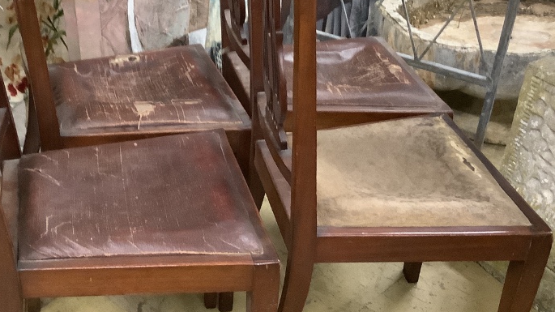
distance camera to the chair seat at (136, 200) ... 1.62m
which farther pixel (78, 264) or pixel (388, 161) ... Pixel (388, 161)
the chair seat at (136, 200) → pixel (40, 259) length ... 0.20m
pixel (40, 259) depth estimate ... 1.51m
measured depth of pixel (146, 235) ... 1.54m
